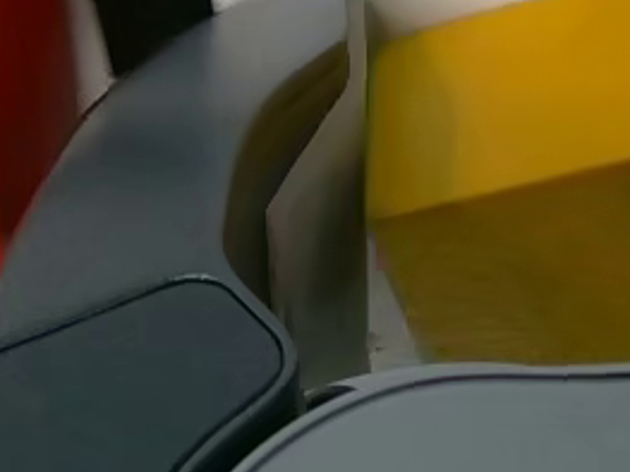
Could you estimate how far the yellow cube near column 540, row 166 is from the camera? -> Judging by eye, the yellow cube near column 540, row 166 is 10.2 cm from the camera.
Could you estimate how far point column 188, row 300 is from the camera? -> Judging by eye, point column 188, row 300 is 7.6 cm from the camera.
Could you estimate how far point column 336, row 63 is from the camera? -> Judging by eye, point column 336, row 63 is 10.3 cm from the camera.
